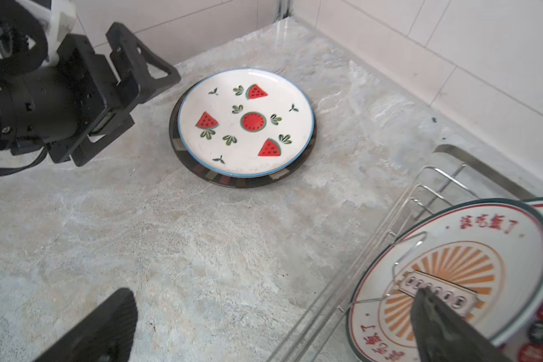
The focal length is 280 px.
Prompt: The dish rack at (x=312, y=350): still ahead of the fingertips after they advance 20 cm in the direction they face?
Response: No

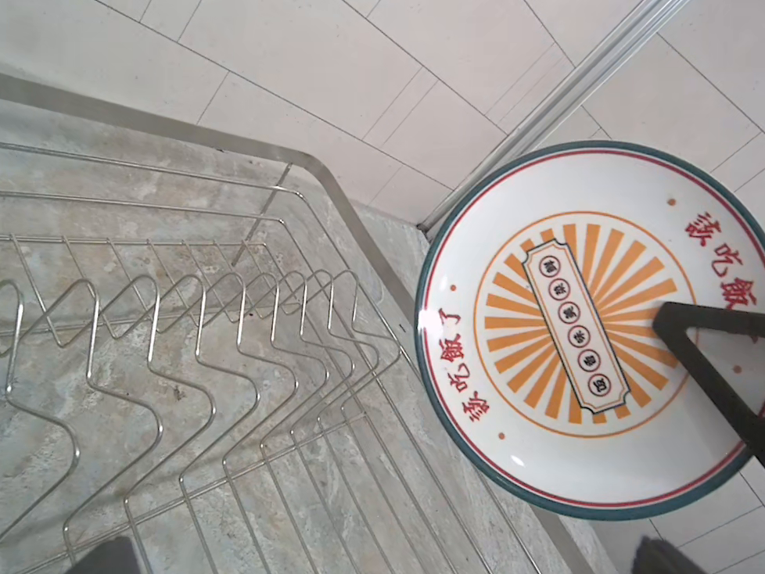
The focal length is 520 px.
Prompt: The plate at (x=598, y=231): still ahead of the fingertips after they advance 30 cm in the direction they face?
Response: No

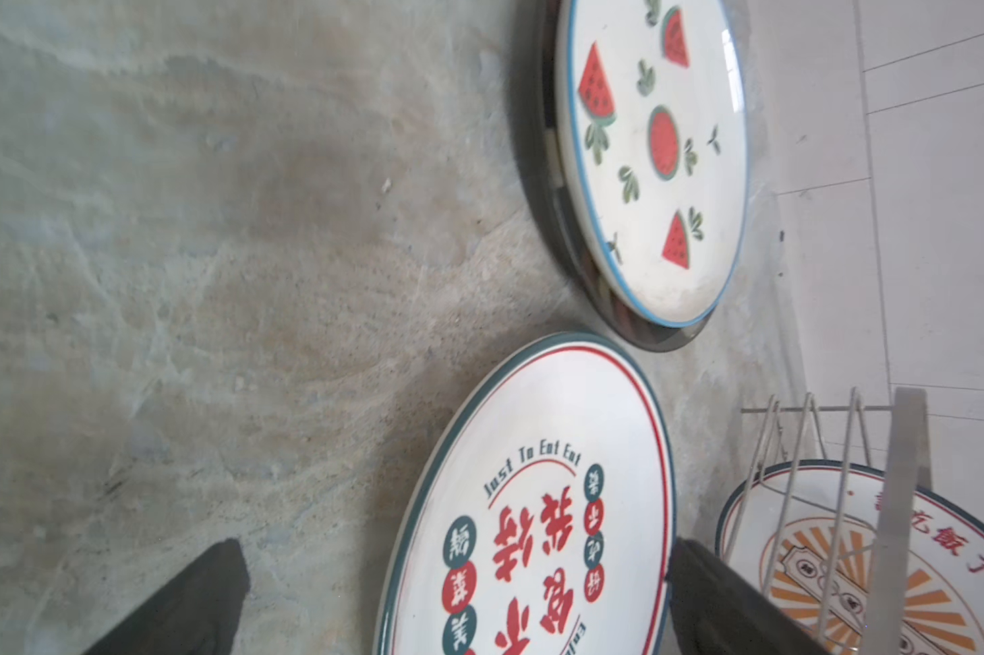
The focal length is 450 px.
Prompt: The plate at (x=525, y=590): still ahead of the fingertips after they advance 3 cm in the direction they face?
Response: Yes

